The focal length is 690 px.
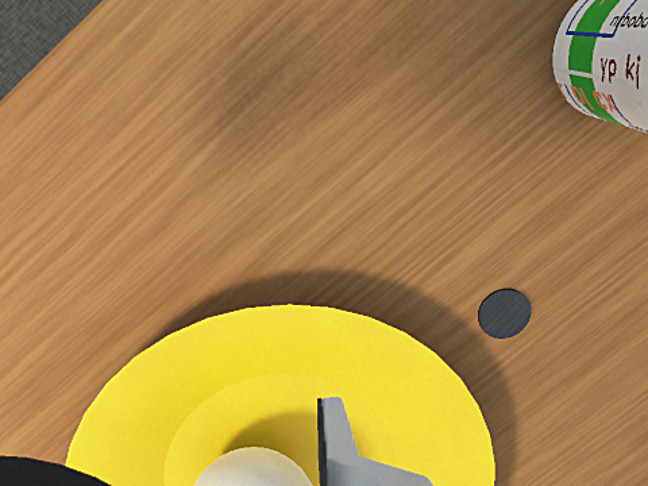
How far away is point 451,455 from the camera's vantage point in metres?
0.315

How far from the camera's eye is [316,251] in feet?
0.960

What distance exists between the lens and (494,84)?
0.915 ft

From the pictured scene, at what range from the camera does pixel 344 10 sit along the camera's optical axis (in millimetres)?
263

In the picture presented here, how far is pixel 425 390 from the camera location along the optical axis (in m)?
0.302

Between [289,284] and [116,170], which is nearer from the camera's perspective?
[116,170]

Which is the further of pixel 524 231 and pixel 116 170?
pixel 524 231

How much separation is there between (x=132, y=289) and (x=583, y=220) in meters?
0.195

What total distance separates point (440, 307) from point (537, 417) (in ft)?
0.257

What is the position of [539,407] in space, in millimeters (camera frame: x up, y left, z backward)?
(-78, -102, -331)

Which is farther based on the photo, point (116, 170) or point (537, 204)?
point (537, 204)

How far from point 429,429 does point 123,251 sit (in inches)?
6.16

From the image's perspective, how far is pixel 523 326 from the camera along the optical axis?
0.313 m

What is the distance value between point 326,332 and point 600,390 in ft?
0.464

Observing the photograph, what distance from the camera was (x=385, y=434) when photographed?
0.321 meters

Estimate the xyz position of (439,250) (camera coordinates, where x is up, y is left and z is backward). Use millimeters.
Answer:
(-3, -50, -299)

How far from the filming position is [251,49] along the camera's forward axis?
0.863 ft

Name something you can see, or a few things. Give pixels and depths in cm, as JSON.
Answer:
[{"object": "coin", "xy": [504, 313], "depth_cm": 31.0}]
